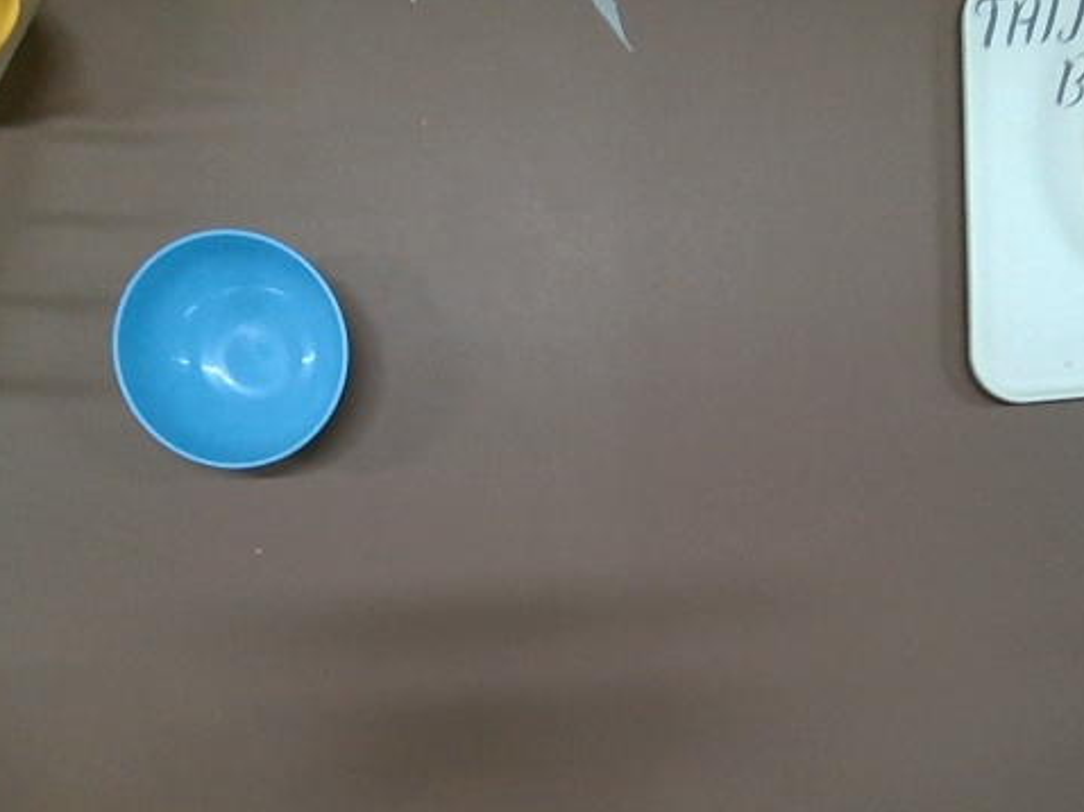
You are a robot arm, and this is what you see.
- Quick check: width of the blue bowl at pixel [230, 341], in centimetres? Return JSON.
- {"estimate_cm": 13.2}
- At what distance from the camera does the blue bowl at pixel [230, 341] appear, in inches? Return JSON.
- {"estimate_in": 21.2}
